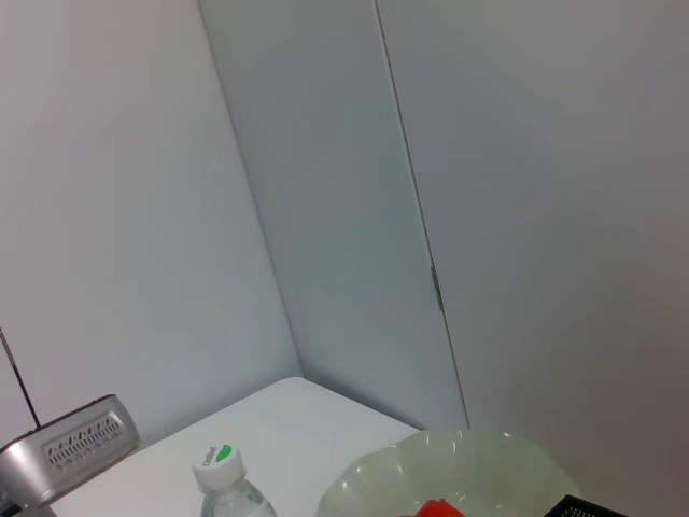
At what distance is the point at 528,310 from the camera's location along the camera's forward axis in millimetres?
543

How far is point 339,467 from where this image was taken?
0.717 metres

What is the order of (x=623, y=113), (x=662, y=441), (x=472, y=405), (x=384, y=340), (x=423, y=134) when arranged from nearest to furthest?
(x=623, y=113), (x=662, y=441), (x=423, y=134), (x=472, y=405), (x=384, y=340)

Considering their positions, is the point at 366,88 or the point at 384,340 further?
the point at 384,340

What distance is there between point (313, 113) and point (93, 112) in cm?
29.7

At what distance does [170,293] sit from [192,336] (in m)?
0.070

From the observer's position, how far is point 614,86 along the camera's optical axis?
411mm

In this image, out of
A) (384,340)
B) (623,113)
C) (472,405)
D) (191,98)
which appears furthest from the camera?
(191,98)

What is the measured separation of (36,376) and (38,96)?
13.46 inches

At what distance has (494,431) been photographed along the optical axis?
613mm

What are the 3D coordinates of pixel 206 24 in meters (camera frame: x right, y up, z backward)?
(-0.194, 0.315, -0.878)

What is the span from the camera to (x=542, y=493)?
21.55 inches

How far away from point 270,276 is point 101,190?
0.876 ft

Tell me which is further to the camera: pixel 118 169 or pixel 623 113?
pixel 118 169

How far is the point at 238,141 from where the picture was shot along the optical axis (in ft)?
3.012

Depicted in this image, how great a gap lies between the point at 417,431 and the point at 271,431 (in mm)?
197

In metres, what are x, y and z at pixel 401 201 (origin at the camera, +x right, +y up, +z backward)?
(0.049, 0.057, -0.641)

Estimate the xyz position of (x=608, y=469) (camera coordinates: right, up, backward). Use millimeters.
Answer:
(206, -168, -528)

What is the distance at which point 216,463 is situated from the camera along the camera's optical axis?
0.426 meters

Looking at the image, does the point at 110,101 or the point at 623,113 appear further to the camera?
the point at 110,101

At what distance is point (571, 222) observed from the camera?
0.475m

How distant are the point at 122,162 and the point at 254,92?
19.4 centimetres

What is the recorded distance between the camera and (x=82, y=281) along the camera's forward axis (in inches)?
32.84
